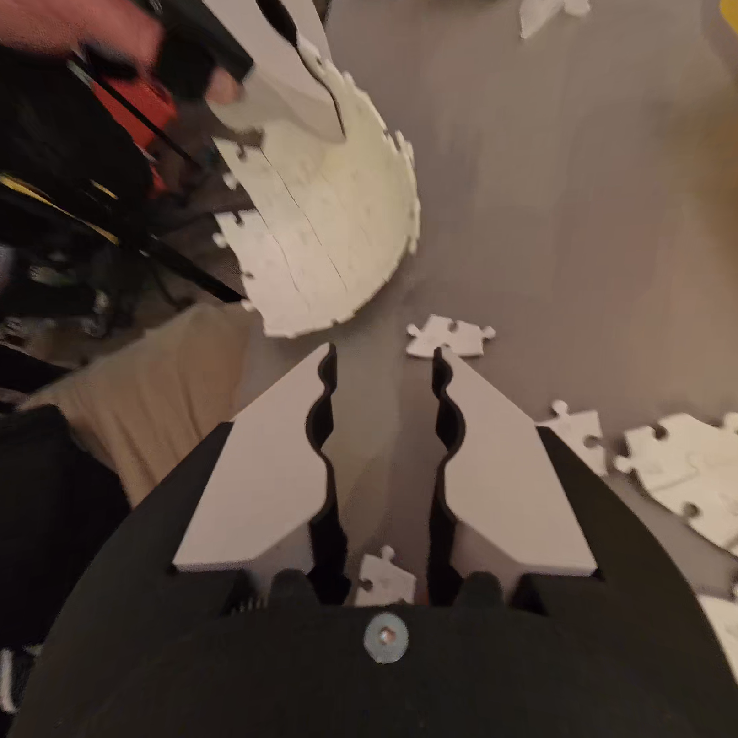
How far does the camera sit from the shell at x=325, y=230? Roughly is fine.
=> Around 23 centimeters.
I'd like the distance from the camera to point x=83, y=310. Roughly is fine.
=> Looks like 159 centimeters.
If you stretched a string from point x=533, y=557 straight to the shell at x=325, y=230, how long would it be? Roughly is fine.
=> Best guess: 21 centimeters.
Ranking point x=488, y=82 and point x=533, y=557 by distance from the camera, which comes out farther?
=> Probably point x=488, y=82.
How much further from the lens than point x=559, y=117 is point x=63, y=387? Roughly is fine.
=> I'd say 14 centimeters.
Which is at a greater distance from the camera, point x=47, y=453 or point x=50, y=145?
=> Looks like point x=50, y=145.
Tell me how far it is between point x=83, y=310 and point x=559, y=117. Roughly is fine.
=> I get 188 centimeters.
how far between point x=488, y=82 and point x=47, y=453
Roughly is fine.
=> About 38 centimeters, straight-line.
